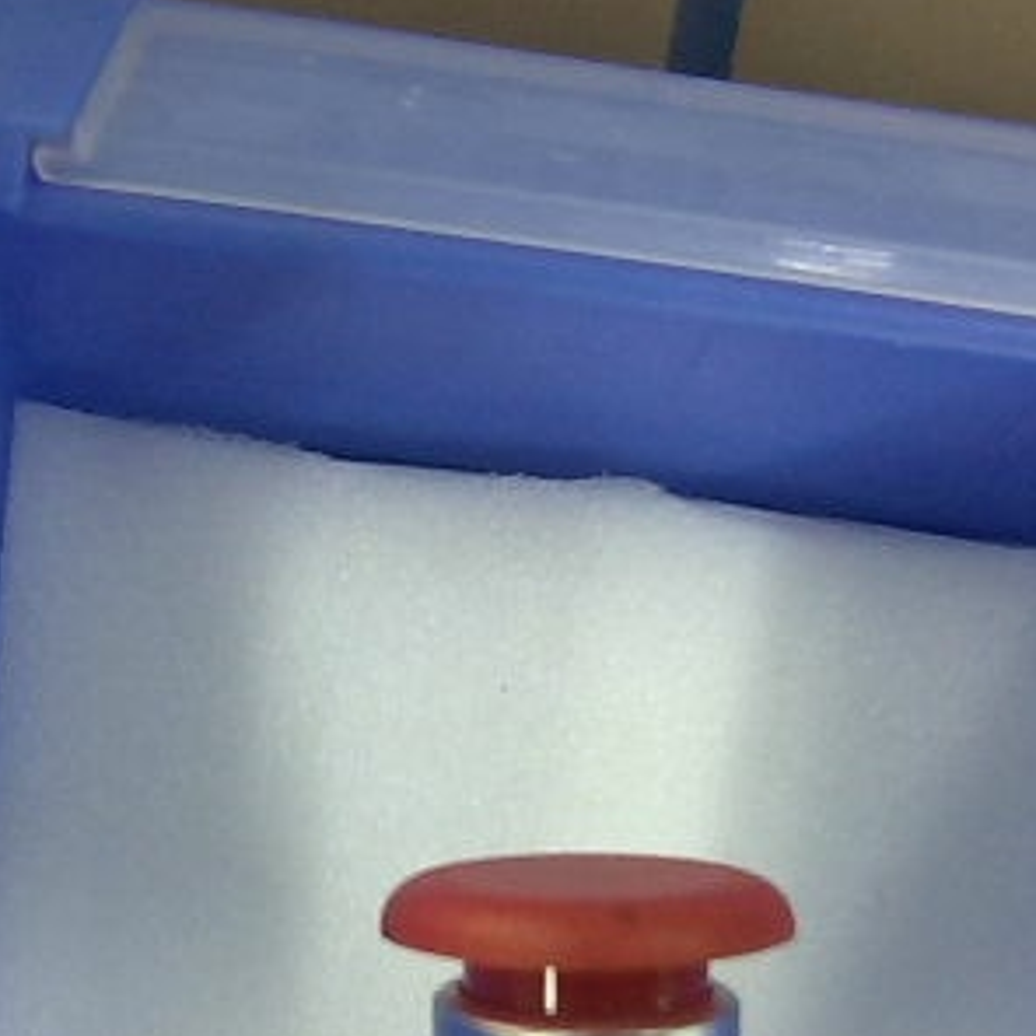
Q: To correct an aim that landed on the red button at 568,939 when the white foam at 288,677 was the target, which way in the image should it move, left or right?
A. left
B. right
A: A
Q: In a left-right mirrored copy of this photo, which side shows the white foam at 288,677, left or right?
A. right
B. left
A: A
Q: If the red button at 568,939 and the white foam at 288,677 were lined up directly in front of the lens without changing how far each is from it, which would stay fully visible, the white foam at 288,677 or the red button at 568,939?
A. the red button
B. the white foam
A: A
